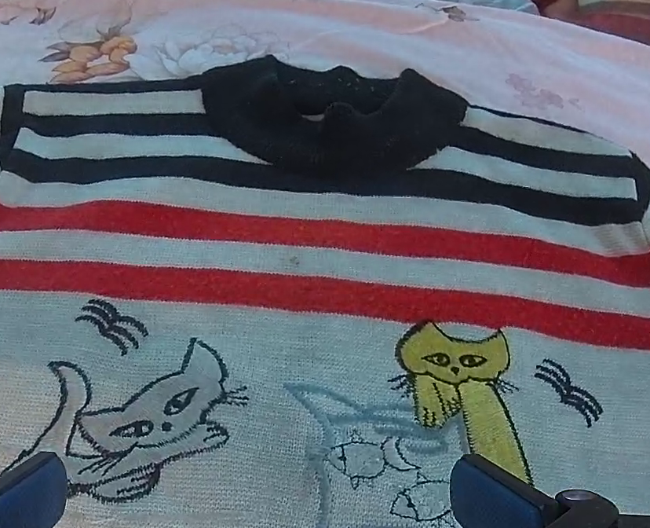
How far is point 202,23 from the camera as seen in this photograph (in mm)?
426

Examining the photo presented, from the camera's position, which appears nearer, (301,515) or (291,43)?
(301,515)

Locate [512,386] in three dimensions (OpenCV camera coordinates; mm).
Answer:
(79, 50, 234)

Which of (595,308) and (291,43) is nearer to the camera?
(595,308)

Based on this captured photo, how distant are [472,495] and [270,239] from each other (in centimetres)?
16.7

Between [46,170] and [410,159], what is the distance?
19.8 cm

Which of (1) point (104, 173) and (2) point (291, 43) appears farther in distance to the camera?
(2) point (291, 43)

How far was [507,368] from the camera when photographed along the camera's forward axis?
240 mm

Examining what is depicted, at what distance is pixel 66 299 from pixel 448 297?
16.7 centimetres

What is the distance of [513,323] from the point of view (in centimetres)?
25.4

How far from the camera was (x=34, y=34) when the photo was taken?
0.413 meters

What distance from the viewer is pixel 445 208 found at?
11.63 inches

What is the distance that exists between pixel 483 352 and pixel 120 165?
205 millimetres

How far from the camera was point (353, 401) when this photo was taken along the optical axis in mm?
224

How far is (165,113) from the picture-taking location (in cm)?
33.6

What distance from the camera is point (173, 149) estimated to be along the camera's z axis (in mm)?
309

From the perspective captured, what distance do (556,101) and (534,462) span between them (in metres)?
0.286

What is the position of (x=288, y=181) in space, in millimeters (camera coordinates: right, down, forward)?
(-18, -41, 295)

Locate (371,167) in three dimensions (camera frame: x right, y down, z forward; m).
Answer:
(0.025, -0.051, 0.309)

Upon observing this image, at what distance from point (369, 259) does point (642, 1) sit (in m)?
1.204

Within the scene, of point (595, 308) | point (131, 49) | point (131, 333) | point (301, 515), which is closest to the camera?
point (301, 515)

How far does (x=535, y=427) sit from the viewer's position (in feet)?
0.735

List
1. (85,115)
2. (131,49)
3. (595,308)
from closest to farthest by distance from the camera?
(595,308) < (85,115) < (131,49)
